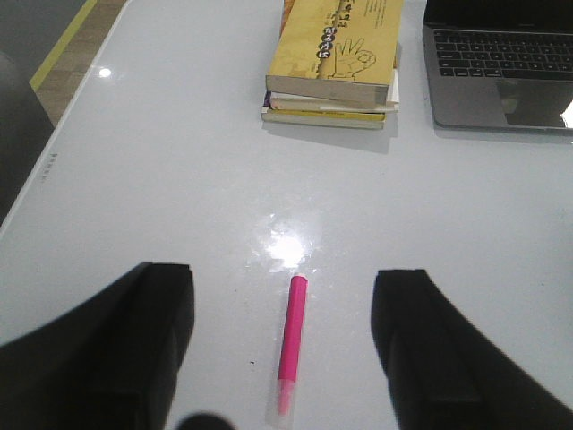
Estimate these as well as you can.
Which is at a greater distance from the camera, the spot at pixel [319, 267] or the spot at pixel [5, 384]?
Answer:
The spot at pixel [319, 267] is further away.
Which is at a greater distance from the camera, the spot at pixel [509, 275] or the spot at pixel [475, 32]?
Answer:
The spot at pixel [475, 32] is further away.
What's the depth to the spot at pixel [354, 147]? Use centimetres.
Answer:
Its depth is about 53.1 centimeters.
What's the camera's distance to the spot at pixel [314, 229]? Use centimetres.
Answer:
Estimated at 46.3 centimeters.
